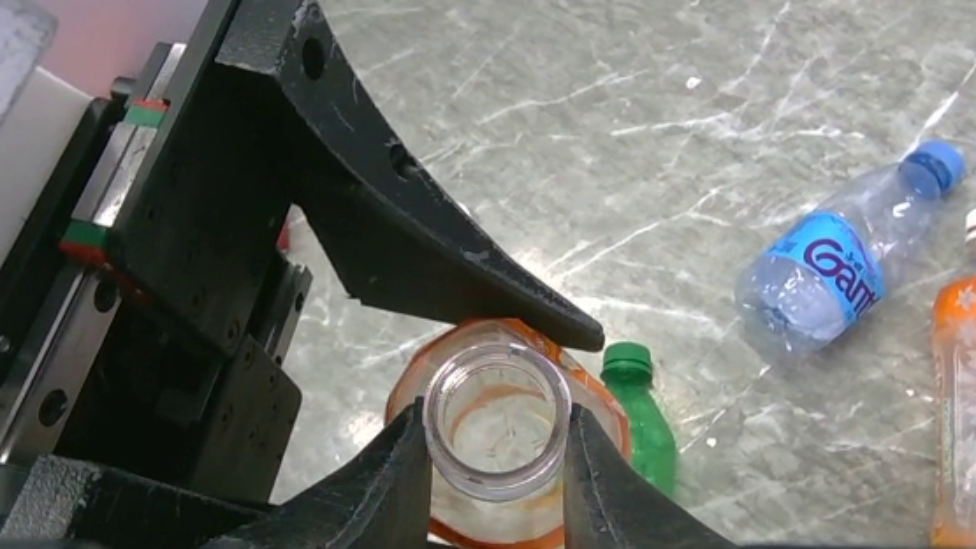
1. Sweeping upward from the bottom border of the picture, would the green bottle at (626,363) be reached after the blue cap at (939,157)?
no
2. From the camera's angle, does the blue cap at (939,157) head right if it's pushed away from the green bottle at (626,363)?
yes
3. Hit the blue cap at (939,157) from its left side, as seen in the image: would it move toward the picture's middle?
no
